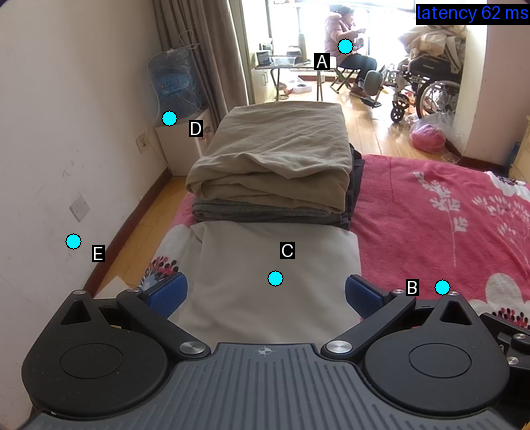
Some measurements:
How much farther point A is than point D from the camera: 74.1 centimetres.
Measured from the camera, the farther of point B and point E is point E.
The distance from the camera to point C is 27.6 centimetres.
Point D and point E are 76.2 centimetres apart.
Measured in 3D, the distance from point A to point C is 251.5 centimetres.
